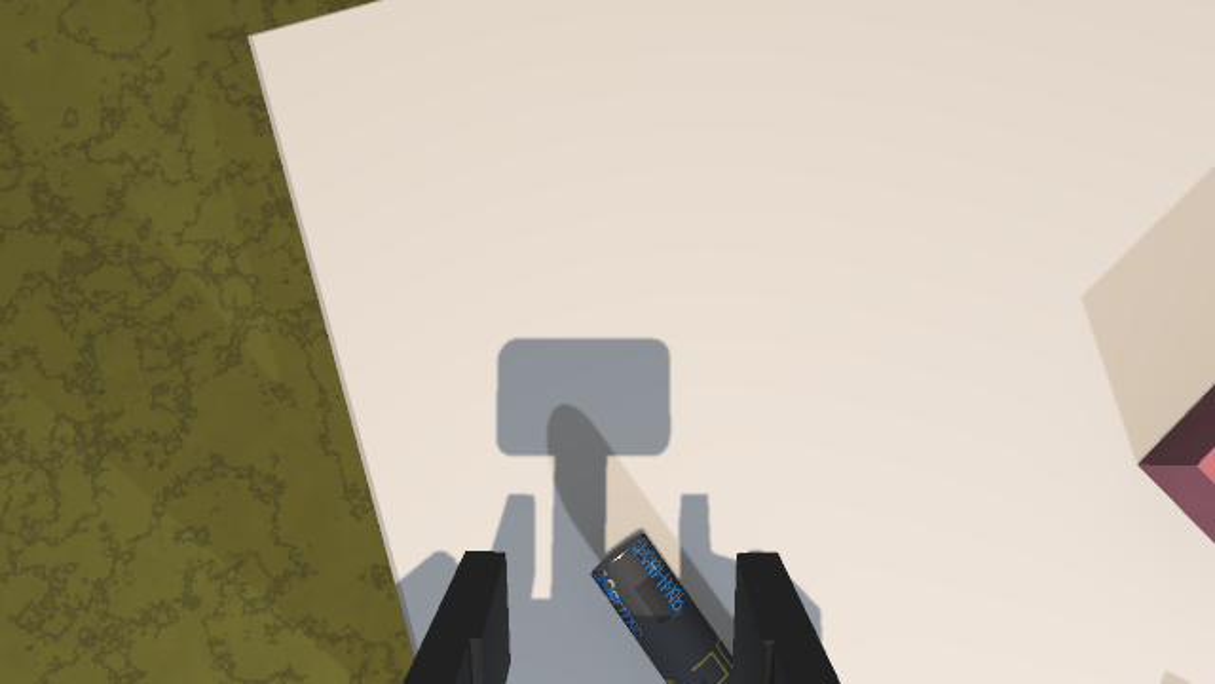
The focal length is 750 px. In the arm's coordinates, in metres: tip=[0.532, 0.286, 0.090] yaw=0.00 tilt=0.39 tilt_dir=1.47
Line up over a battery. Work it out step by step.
Battery: at (663, 616)
Spot straight below the gripper: (608, 552)
Gap right in the picture ≈ 0.013 m
Gap up in the picture ≈ -0.013 m
Picture right, in the arm's axes = (cos(yaw), sin(yaw)) = (cos(0.00), sin(0.00)) = (1.000, 0.000)
Picture up, in the arm's axes = (-sin(yaw), cos(yaw)) = (0.000, 1.000)
Move = gap right × picture right + gap up × picture up = 0.013 × (1.000, 0.000) + (-0.013) × (0.000, 1.000) = (0.013, -0.013) m
New position = tip + move = (0.532, 0.286) + (0.013, -0.013) = (0.545, 0.273) m
Length of the move = √(0.013² + (-0.013)²) = 0.018 m
Lined up before moving (within 0.02 m)? 0.018 < 0.02, so yes
